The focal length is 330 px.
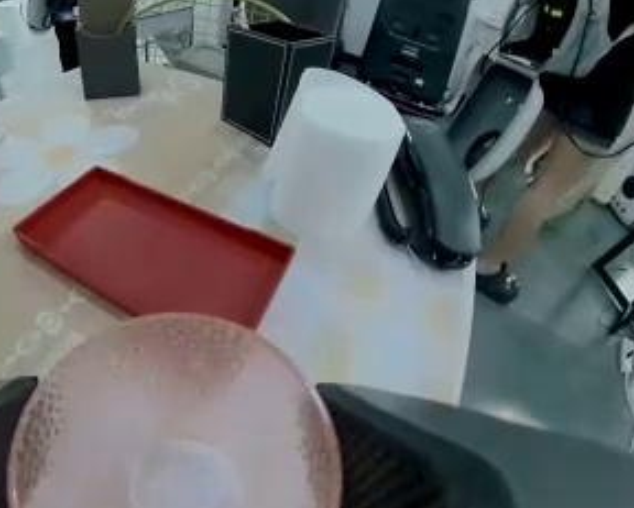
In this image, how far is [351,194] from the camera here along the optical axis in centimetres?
25.1

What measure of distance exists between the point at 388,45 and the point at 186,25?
1400 millimetres

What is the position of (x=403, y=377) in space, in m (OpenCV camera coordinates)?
(0.060, 0.081, 0.231)

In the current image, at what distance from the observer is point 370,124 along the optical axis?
0.762 ft

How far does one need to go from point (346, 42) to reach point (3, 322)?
119.73 inches

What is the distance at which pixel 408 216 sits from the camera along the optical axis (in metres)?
0.318

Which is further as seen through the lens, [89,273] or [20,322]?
[89,273]

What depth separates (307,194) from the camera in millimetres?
256

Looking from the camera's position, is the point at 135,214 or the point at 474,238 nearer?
the point at 135,214

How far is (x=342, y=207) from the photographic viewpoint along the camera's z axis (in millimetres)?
260

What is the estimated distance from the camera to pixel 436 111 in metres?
2.410

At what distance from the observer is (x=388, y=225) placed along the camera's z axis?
0.313m

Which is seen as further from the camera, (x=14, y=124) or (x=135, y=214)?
(x=14, y=124)

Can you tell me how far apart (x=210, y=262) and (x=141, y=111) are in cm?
26.5

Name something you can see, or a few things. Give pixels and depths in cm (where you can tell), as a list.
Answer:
- pink see-through cup (175, 478)
- tray (152, 249): 22.4 cm

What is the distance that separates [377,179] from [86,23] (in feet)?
1.402

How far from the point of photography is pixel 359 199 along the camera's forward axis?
25.7 cm

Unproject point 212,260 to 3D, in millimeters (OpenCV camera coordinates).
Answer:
(-75, 6, 236)
